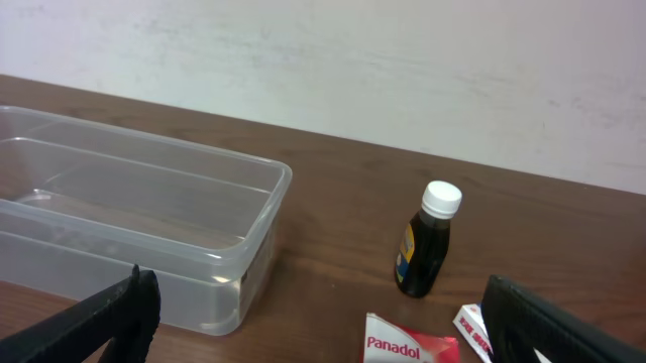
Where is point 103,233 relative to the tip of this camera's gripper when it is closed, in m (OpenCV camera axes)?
(-0.135, -0.002, 0.107)

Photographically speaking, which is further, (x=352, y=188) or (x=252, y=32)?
(x=252, y=32)

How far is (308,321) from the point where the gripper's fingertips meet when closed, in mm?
210

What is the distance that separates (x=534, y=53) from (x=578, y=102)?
0.370 ft

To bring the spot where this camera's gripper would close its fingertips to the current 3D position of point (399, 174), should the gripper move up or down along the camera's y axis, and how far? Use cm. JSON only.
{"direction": "up", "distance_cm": 4.3}

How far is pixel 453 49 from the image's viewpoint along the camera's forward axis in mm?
510

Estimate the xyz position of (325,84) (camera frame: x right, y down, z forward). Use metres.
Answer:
(0.009, -0.166, 0.566)

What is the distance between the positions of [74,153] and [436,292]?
39.0 centimetres

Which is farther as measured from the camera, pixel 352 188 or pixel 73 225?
pixel 352 188

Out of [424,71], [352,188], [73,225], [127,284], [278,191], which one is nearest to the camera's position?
[127,284]

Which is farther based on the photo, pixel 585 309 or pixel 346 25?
pixel 346 25

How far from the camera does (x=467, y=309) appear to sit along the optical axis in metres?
0.28

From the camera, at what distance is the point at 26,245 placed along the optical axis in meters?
0.23

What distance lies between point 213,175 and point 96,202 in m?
0.16

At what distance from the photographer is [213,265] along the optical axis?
20.6cm

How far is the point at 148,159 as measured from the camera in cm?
31.4

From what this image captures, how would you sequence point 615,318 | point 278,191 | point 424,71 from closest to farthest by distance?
point 278,191
point 615,318
point 424,71

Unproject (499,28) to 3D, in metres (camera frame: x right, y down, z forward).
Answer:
(0.269, -0.227, 0.487)

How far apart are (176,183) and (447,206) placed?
0.26 metres

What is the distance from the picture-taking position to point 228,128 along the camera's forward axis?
23.77 inches

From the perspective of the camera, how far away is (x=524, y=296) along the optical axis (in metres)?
0.08

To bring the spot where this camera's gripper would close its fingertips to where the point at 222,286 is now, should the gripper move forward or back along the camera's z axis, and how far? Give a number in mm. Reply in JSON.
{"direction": "forward", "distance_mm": 127}

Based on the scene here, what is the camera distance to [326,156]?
55.3cm

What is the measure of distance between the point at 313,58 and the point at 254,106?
14.0 cm

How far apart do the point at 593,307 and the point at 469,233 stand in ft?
0.45

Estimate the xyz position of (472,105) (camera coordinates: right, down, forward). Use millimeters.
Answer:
(256, -125, 546)

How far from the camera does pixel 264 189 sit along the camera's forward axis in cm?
30.9
